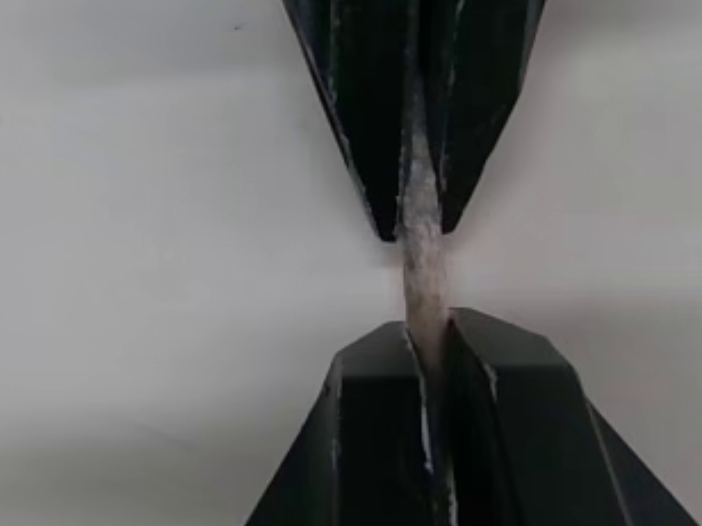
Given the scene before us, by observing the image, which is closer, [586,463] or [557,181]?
[586,463]

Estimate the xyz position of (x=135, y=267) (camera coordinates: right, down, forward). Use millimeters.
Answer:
(-25, 1, 104)

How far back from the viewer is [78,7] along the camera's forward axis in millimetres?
111

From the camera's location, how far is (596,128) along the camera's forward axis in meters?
0.106

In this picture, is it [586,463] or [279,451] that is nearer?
[586,463]

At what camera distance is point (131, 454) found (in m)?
0.101

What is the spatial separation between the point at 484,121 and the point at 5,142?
0.190ft

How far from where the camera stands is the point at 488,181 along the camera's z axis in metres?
0.104

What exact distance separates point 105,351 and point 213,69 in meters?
0.036

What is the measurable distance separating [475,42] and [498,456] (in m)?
0.038

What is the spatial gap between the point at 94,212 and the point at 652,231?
0.214 ft

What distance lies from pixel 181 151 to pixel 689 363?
0.064m

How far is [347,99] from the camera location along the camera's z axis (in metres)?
0.086

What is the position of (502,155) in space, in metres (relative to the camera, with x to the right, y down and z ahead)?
(0.018, -0.012, 0.105)

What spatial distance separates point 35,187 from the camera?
0.107 metres

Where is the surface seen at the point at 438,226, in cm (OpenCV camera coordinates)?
(1.0, -0.4, 9.9)

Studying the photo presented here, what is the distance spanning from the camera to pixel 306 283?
0.338 ft

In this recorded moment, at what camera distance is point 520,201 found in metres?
0.104

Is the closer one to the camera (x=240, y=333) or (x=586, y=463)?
(x=586, y=463)

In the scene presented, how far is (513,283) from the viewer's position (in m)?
0.102

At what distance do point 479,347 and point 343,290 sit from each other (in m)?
0.022
